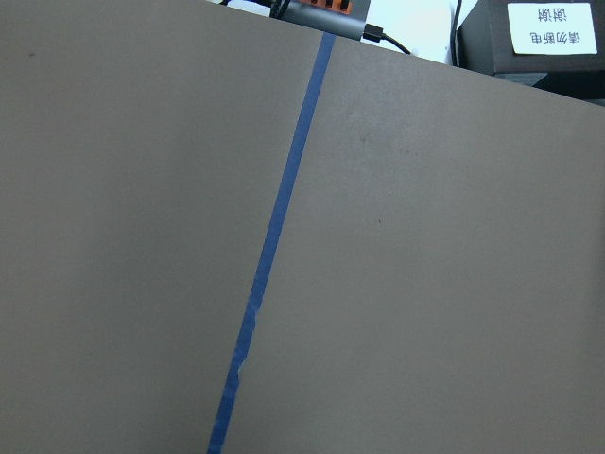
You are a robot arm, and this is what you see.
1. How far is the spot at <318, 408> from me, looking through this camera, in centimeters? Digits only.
31.6
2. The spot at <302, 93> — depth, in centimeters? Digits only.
34.4
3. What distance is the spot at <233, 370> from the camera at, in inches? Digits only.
12.4
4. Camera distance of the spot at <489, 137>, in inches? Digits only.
13.7
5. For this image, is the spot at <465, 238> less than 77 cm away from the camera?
Yes.
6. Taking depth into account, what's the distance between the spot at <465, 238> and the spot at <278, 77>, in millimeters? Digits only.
193
